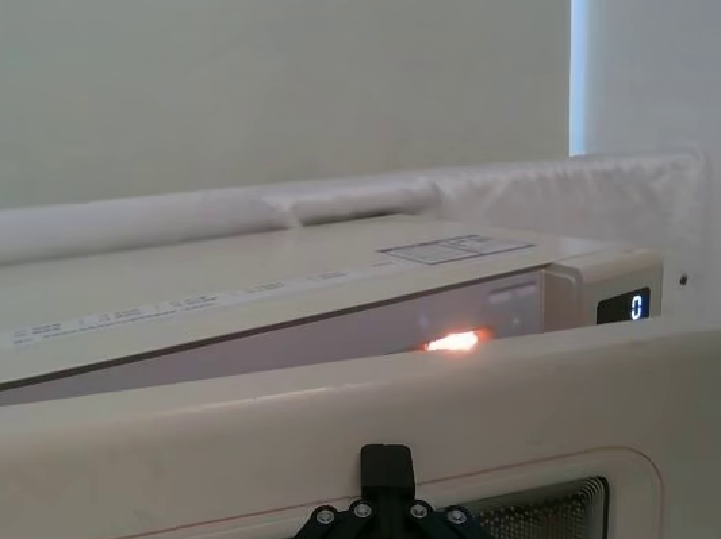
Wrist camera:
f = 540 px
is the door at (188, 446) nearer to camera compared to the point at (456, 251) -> Yep.
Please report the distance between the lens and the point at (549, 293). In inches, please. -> 12.3 in.
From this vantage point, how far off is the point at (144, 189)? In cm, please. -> 55.6 cm.
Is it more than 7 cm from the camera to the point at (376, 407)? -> Yep.
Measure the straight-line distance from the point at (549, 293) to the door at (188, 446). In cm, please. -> 22.6 cm.
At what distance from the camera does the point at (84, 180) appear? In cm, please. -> 52.6 cm.
